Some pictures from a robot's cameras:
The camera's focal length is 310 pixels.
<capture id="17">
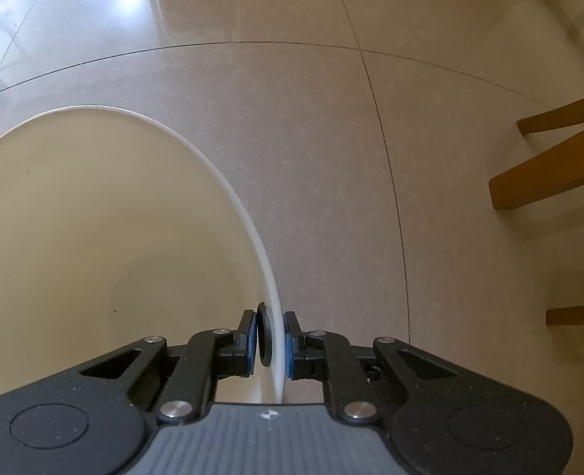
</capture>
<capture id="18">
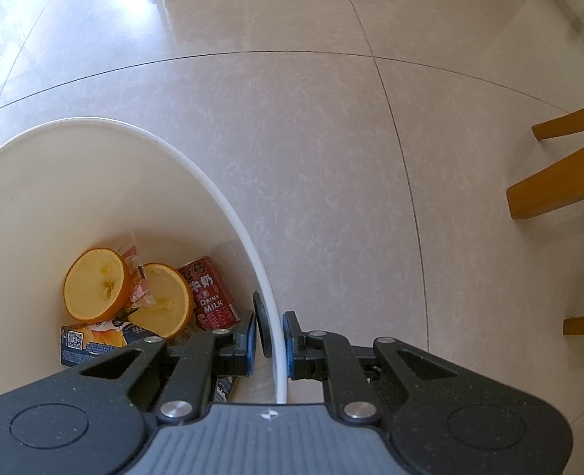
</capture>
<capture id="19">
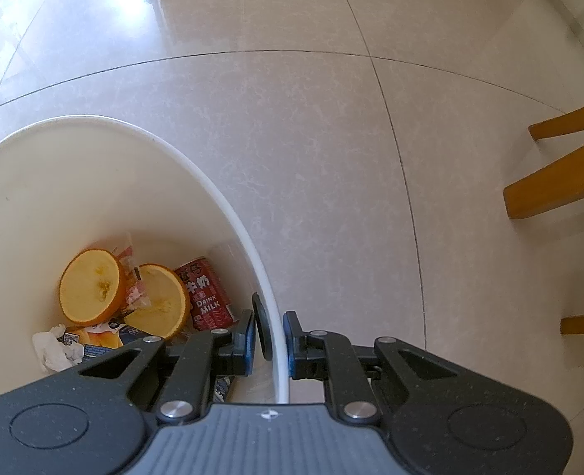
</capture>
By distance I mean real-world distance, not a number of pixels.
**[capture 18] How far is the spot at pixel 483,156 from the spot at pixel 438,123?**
About 9.5 centimetres

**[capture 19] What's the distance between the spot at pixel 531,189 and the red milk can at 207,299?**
About 47.0 centimetres

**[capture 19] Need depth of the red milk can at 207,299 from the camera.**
About 28.5 centimetres

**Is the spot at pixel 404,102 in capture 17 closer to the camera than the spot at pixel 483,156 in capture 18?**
No

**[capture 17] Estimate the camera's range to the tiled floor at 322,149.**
About 48.6 centimetres

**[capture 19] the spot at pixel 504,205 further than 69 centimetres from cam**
No

